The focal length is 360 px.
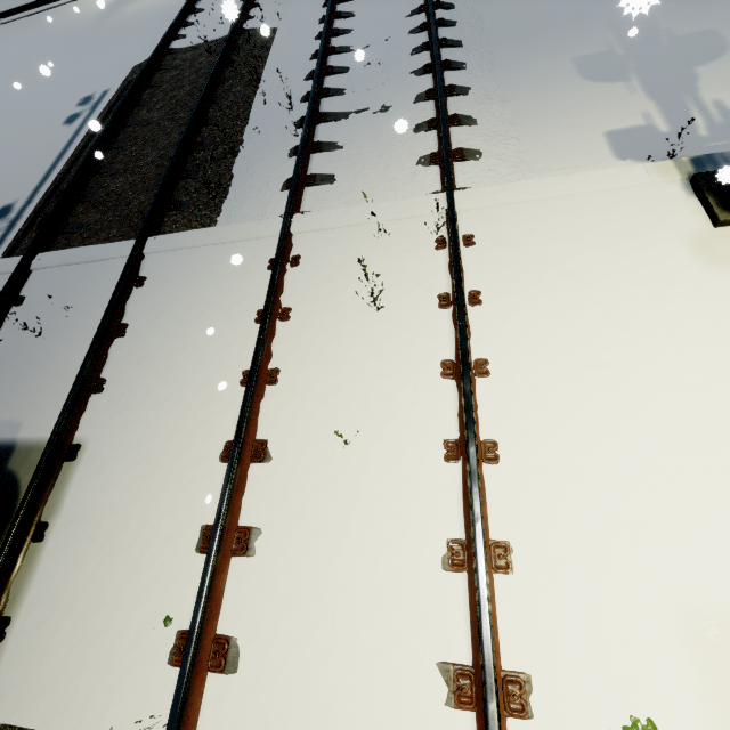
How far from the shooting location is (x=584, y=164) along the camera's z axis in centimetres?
464

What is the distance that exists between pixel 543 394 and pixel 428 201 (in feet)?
8.99

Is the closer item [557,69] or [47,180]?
[557,69]

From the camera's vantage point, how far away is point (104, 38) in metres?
11.5

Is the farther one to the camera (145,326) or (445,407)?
(145,326)

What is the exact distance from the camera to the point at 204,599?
2.79 m

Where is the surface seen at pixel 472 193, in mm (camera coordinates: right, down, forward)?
(1300, -2070, 4402)

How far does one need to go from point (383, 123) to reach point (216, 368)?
4.58m

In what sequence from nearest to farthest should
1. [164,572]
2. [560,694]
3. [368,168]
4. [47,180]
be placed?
[560,694], [164,572], [368,168], [47,180]

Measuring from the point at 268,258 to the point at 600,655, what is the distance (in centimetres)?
484

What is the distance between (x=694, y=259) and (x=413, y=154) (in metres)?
3.56

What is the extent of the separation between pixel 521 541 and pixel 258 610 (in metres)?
2.08

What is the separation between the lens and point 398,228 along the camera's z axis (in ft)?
14.6

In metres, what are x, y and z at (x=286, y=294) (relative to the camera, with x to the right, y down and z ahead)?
(-0.92, -0.83, 4.32)

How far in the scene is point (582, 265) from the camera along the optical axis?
12.0 feet

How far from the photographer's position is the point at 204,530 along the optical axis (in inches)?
125

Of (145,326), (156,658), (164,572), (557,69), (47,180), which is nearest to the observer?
(156,658)

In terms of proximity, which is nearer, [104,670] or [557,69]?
[104,670]

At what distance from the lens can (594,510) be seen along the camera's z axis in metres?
2.67

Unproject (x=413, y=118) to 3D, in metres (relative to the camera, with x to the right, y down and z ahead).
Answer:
(0.74, -3.77, 5.57)

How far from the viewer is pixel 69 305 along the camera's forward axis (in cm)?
512

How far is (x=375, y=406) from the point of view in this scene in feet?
11.2

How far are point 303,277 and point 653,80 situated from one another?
18.6ft
